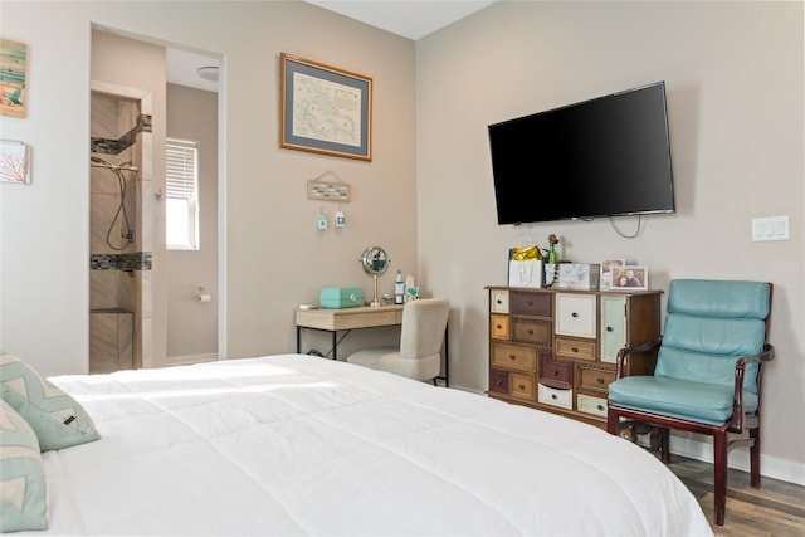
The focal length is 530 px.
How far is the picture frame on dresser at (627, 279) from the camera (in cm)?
312.1
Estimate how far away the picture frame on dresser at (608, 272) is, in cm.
321.5
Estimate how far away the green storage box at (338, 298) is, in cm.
394.7
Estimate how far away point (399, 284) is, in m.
4.348
